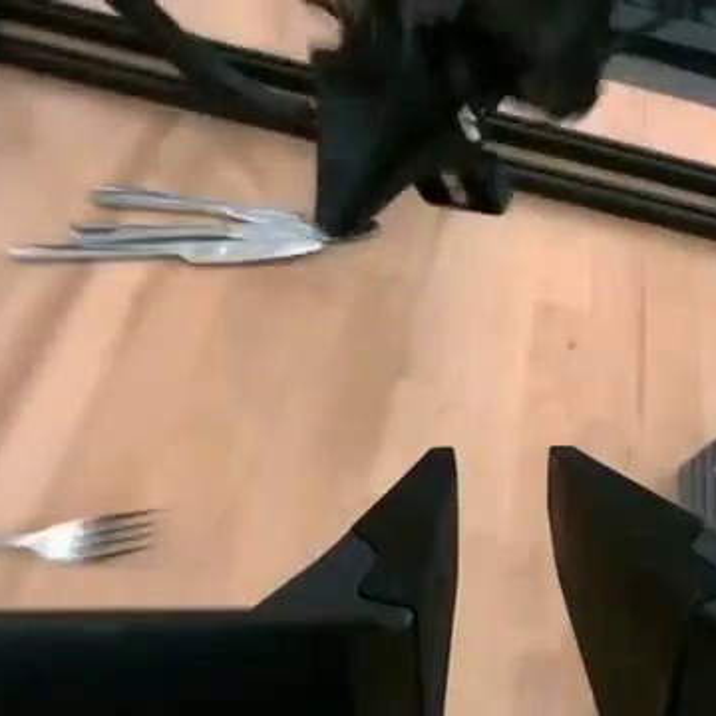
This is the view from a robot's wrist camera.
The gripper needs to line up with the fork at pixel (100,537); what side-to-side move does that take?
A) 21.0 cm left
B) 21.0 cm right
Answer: A) 21.0 cm left
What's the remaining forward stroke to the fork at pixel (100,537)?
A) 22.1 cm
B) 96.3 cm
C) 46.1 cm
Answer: A) 22.1 cm
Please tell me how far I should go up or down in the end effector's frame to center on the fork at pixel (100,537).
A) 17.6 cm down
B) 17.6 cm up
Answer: A) 17.6 cm down
